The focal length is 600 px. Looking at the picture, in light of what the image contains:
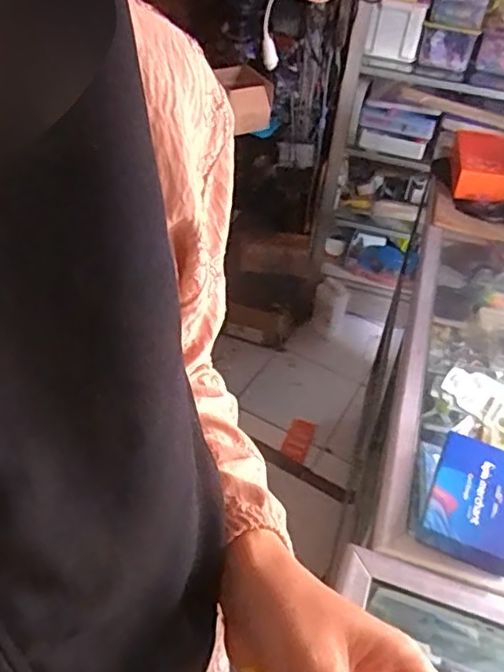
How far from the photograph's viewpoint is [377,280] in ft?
7.193

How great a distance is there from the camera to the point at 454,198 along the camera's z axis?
103.2 centimetres

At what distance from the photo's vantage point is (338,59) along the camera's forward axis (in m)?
1.531

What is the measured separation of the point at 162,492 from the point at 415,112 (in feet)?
5.753

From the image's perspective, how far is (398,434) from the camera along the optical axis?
2.184 ft

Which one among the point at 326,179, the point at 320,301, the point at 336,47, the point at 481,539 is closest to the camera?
the point at 481,539

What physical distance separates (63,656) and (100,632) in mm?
16

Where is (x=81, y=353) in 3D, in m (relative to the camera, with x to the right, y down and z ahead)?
(-0.051, 0.005, 0.179)

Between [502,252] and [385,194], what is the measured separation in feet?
3.348

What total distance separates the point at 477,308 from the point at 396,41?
0.980 metres

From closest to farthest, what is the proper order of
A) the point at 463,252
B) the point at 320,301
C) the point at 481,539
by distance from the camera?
1. the point at 481,539
2. the point at 463,252
3. the point at 320,301

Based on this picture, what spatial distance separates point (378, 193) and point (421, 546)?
1689mm

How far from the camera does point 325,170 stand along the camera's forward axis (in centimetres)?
178.0

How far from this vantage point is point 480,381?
36.67 inches

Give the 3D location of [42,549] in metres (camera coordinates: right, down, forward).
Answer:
(-0.070, 0.071, 0.200)

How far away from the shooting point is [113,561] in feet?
0.729

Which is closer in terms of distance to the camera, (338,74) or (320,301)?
(338,74)

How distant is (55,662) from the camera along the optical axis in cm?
23.0

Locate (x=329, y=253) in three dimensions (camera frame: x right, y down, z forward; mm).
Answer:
(283, -302, 2181)

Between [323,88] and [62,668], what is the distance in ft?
5.225

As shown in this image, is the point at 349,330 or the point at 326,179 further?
the point at 349,330

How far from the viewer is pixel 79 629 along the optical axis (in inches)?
9.05

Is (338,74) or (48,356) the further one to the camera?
(338,74)
